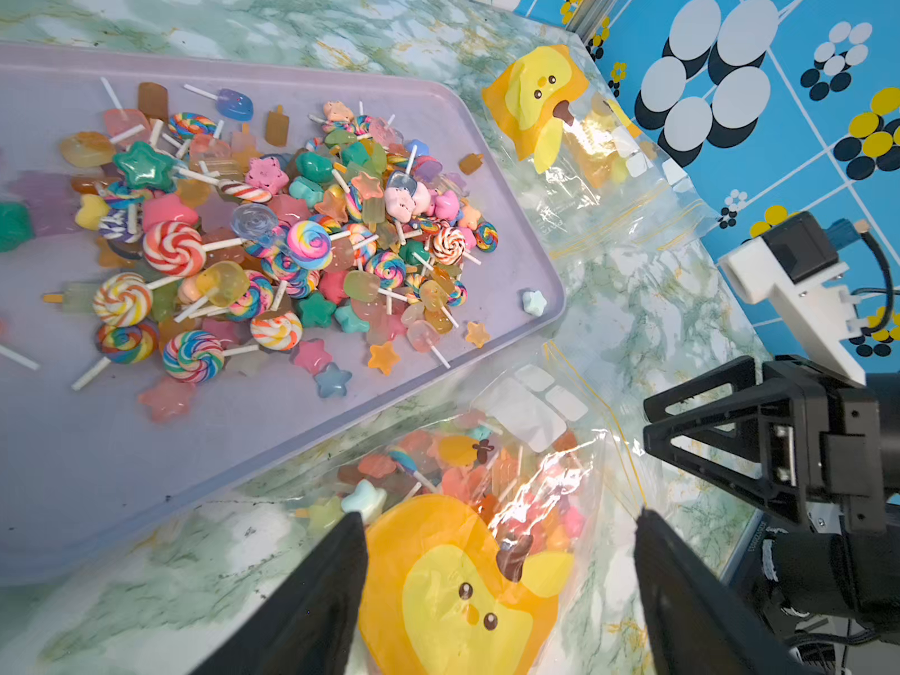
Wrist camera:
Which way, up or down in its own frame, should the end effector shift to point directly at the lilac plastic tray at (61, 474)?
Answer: down
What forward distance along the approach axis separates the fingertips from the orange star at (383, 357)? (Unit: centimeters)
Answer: 16.2 centimeters
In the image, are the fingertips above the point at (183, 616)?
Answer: yes
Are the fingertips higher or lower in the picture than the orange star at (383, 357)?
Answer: lower
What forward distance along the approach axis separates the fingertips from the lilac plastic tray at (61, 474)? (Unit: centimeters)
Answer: 6.1 centimeters
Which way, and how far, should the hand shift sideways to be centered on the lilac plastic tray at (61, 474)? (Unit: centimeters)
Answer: 19.7 centimeters to the left
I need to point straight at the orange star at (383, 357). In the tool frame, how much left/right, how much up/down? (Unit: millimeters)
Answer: 77 millimeters to the left; 55 millimeters down
